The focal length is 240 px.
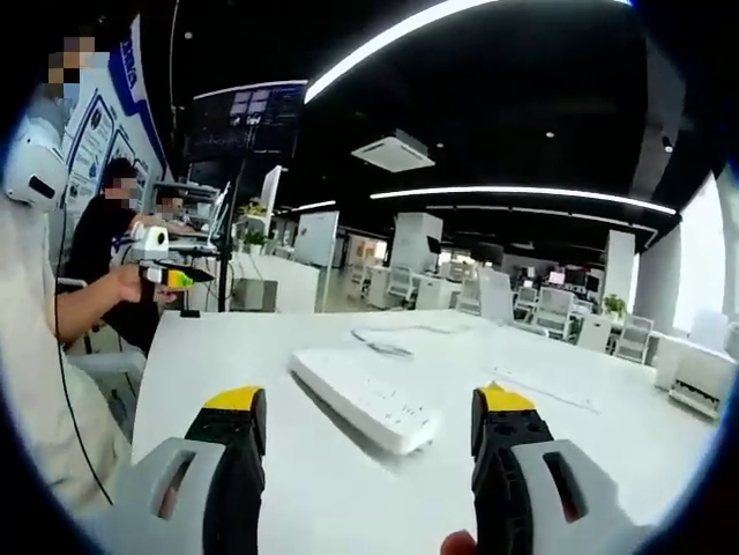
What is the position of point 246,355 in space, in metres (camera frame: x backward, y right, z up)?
(-0.348, -0.198, -0.120)

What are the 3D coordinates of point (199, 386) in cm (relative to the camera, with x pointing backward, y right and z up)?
(-22.6, -20.8, -13.0)

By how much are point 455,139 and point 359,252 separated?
3206 millimetres

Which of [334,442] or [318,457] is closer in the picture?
[318,457]

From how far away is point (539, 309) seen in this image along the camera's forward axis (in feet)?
7.91

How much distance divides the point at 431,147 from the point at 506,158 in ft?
3.88

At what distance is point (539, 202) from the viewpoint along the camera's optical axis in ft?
12.97

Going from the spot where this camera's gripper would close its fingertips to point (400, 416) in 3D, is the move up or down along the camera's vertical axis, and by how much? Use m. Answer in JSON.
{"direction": "down", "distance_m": 0.078}

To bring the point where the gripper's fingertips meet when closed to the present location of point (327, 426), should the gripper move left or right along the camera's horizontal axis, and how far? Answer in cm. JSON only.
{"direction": "left", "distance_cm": 5.6}

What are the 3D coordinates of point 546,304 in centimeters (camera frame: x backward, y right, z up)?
(-235.2, 213.8, -28.0)

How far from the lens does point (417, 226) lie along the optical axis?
16.411 feet

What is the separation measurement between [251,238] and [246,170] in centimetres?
234.3

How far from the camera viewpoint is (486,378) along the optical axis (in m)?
0.41

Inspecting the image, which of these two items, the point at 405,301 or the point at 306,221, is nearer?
the point at 306,221

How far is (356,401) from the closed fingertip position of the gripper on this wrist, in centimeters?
12.8

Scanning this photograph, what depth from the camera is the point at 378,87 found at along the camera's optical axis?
6.647ft

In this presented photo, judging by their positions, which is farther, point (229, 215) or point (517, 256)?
point (517, 256)

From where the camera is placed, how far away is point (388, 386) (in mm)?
280

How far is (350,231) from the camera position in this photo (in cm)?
521.1

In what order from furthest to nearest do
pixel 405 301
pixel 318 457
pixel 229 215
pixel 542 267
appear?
pixel 542 267, pixel 405 301, pixel 229 215, pixel 318 457

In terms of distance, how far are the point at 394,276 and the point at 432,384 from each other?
12.784 feet

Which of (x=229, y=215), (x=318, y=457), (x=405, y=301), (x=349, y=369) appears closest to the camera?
(x=318, y=457)

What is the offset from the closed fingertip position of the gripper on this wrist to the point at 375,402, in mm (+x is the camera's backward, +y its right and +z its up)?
(-107, -4, -73)

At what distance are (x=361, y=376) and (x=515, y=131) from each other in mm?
3312

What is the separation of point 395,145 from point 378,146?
0.833 feet

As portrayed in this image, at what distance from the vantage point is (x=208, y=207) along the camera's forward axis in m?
3.72

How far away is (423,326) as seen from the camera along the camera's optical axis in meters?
0.75
